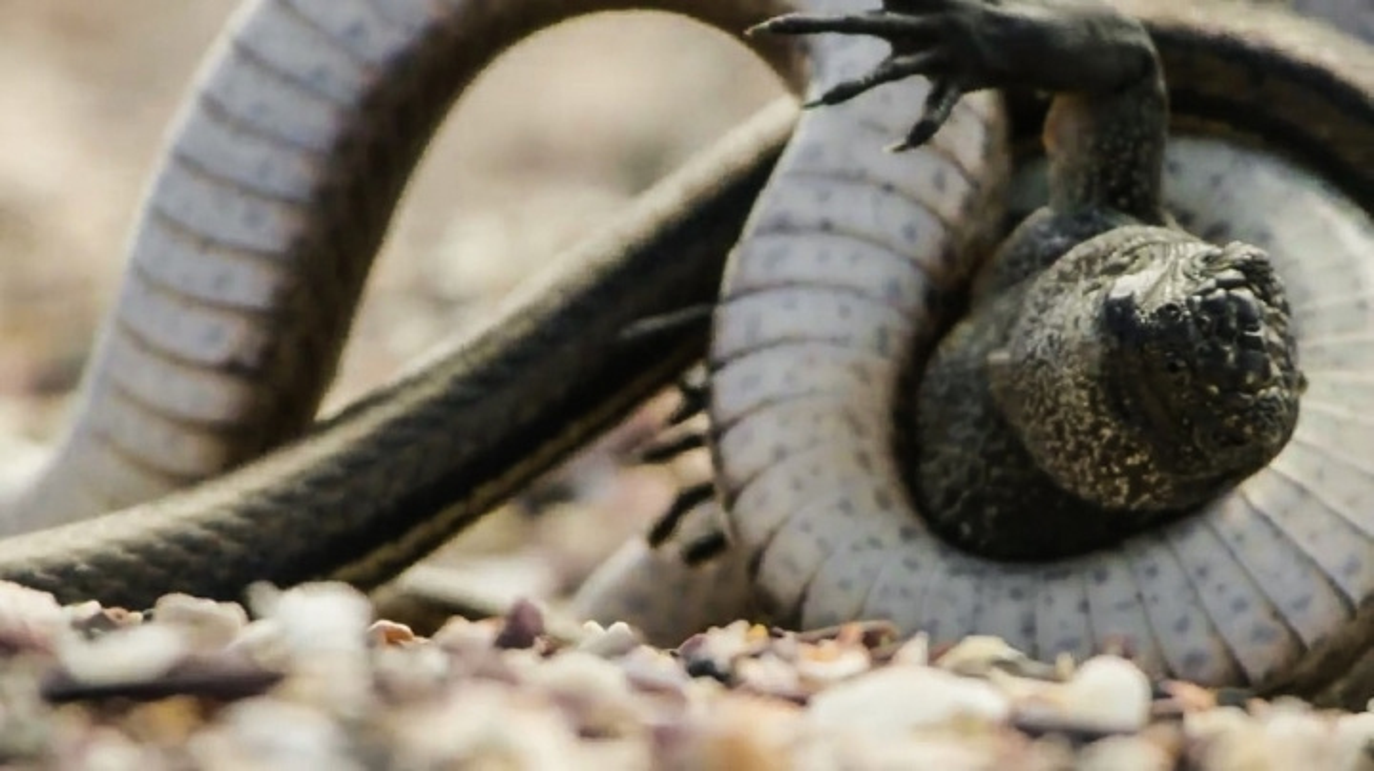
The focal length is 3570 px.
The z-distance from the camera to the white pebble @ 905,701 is 29.0 cm.
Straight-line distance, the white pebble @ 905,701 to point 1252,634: 11.7 cm.
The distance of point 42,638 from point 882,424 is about 15.5 cm.
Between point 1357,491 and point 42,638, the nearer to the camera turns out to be point 42,638.
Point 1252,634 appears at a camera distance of 39.8 cm.
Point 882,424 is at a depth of 42.7 cm.
